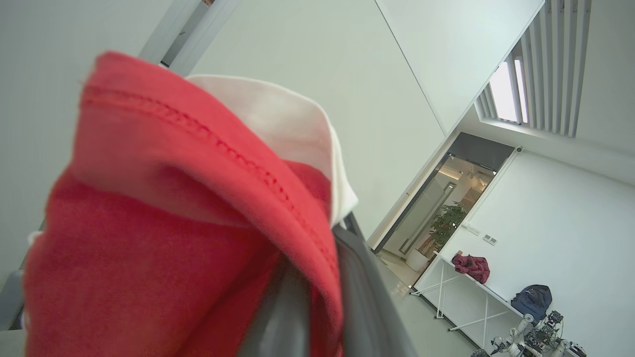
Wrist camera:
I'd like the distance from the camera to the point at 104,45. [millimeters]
412

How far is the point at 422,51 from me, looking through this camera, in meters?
0.773

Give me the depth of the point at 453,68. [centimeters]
87.7

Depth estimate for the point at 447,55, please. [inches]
33.1

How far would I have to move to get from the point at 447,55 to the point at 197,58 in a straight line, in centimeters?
81.4

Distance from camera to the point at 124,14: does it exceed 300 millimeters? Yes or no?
yes

